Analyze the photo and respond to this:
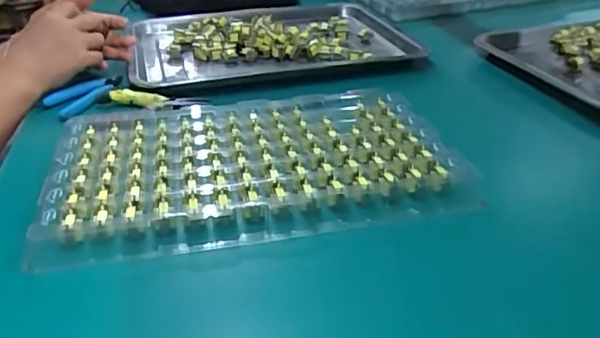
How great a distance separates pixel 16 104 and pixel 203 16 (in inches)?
12.69

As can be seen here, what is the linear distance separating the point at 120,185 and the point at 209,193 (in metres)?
0.074

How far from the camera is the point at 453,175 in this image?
1.427 feet

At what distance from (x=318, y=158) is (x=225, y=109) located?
0.125m

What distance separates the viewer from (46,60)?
0.582m

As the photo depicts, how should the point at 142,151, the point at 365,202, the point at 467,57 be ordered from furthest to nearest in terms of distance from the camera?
1. the point at 467,57
2. the point at 142,151
3. the point at 365,202

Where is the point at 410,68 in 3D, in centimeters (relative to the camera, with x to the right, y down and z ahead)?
(14.0, -12.8, 69.6)

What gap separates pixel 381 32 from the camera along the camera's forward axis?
2.617 feet

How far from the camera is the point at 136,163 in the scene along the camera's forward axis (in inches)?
18.35

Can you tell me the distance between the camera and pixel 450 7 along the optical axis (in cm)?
88.0

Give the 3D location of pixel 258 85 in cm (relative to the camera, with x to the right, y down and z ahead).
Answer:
(-4.9, -9.8, 64.2)

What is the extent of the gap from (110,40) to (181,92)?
0.146 m

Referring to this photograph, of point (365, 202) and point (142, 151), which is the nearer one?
point (365, 202)

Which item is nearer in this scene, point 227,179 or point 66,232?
point 66,232

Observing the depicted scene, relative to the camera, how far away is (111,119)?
523 mm

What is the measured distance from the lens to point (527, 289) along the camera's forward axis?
48.5cm

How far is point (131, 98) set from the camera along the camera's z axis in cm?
59.8

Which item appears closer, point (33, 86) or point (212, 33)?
point (33, 86)

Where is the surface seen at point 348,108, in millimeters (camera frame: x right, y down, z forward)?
(48, -60, 542)

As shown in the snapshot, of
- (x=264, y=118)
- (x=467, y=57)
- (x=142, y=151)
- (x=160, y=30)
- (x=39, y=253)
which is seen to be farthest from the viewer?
(x=160, y=30)

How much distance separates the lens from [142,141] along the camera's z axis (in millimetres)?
499

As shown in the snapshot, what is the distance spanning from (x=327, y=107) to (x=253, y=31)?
0.237 metres

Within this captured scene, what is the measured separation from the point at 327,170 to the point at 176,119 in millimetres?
176
